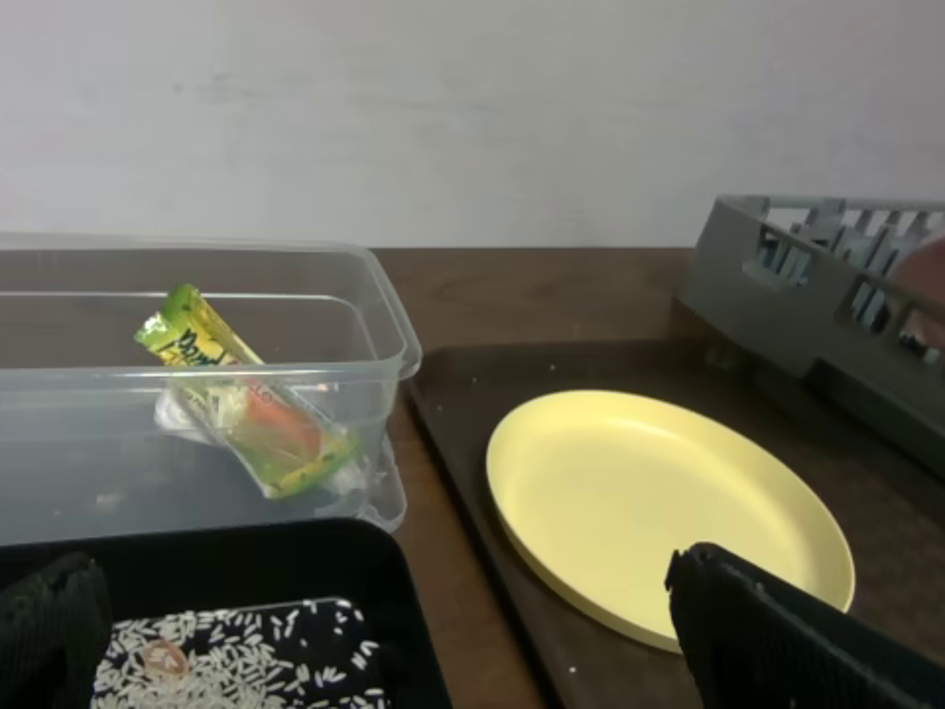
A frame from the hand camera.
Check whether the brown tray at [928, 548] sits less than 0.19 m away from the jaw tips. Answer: No.
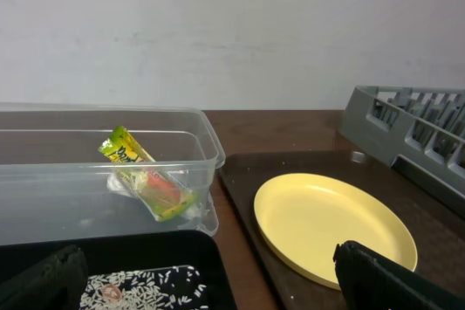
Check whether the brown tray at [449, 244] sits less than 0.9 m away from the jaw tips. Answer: Yes.
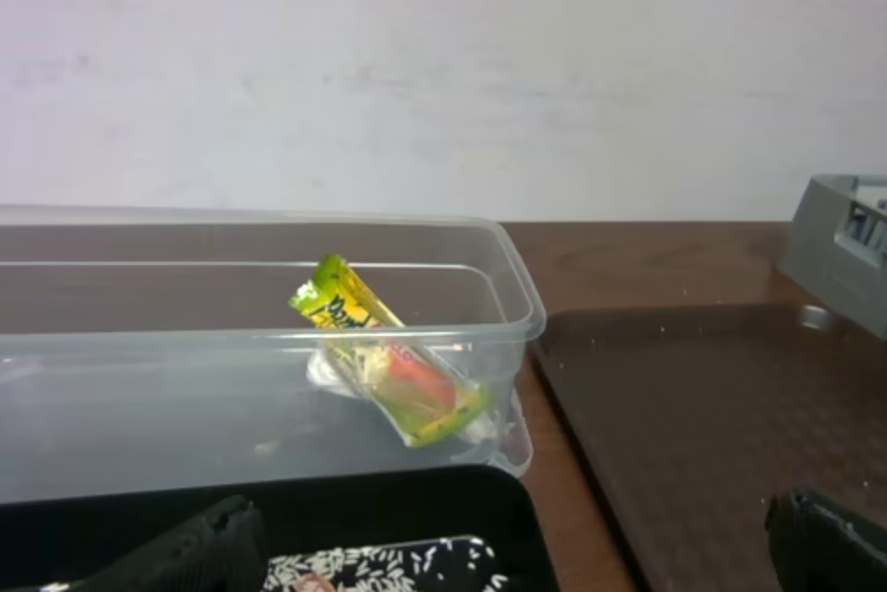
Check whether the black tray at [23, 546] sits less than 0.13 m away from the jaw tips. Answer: No.
